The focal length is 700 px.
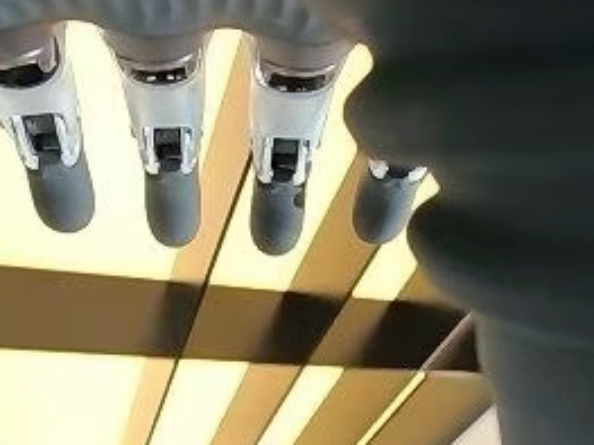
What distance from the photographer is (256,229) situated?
19.9 centimetres

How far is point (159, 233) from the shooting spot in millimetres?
196

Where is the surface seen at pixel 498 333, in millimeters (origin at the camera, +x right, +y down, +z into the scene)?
(21, 12, 75)

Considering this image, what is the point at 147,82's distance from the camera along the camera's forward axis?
0.15m

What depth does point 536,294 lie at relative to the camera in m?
0.07

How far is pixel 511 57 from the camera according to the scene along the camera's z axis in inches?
2.42

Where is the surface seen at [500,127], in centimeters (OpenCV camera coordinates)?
(1.6, -0.7, 6.3)

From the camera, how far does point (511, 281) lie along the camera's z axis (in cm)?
6.7

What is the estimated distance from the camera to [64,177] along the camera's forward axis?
6.30 inches

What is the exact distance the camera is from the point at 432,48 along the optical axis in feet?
0.22

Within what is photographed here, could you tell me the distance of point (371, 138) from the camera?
0.08 meters

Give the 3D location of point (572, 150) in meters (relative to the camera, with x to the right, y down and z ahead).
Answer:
(0.021, -0.005, 0.060)
